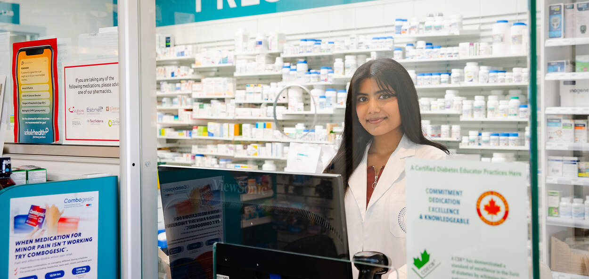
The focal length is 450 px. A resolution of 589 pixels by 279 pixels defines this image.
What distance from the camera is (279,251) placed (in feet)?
3.49

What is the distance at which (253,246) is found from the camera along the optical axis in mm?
1128

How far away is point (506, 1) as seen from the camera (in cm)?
123

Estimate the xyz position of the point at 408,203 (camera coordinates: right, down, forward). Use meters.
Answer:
(0.25, 0.14, 0.99)

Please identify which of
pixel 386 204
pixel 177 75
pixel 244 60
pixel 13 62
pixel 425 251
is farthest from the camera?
pixel 177 75

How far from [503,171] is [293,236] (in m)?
0.48

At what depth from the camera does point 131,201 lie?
152 centimetres

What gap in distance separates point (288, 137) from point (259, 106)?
2.75 feet

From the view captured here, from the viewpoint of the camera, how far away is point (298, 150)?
1666 mm

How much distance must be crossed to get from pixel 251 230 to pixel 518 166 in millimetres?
627

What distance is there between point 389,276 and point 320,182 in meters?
0.26

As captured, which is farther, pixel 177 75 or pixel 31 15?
pixel 177 75

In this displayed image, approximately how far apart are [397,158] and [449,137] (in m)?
0.18

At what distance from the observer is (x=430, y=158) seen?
1.03 meters

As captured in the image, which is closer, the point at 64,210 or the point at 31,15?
the point at 64,210

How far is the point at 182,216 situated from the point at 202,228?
88mm

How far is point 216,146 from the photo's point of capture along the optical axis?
2375mm

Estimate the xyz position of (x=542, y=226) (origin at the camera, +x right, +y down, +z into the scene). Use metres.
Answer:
(0.49, 0.17, 0.90)

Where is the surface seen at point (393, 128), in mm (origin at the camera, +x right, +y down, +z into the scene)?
(271, -30, 1242)

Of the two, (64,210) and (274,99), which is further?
(274,99)

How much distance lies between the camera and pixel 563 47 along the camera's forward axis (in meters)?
1.00

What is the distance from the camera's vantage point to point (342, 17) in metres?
1.81

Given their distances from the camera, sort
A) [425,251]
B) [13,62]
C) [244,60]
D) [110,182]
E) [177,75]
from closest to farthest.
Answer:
[425,251] < [110,182] < [13,62] < [244,60] < [177,75]
